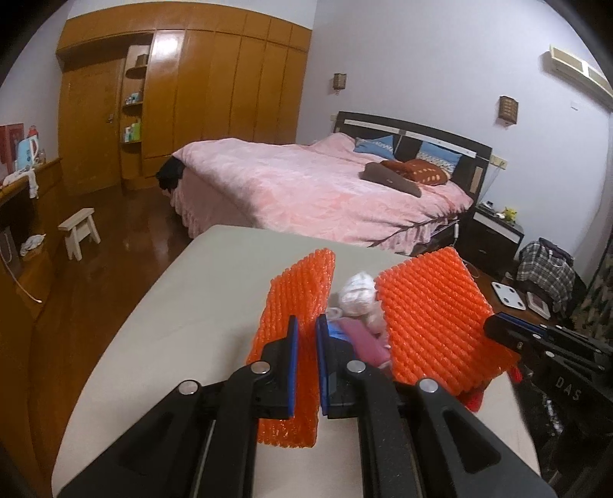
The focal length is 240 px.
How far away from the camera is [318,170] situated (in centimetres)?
113.0

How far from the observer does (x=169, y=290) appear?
0.316 metres

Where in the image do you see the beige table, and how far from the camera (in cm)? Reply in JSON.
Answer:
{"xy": [184, 307], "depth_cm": 29.5}

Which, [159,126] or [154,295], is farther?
[159,126]

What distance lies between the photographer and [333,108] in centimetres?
271.2

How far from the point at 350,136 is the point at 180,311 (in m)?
2.875

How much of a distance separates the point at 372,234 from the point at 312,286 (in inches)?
26.90

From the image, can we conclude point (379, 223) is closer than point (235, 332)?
No

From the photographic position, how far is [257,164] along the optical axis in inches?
34.67

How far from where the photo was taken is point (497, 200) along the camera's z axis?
1.594 meters

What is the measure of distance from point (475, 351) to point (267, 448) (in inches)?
7.70

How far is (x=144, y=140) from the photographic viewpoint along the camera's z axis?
6.606ft

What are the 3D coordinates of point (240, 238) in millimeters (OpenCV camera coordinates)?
(-139, -47, 479)

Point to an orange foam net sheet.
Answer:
(297, 303)

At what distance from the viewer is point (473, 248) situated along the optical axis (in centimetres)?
162.5

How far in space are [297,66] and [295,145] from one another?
75.06 inches

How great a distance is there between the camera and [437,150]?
181.6 centimetres

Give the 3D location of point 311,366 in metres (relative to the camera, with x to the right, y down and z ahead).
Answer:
(0.002, 0.052, 0.108)
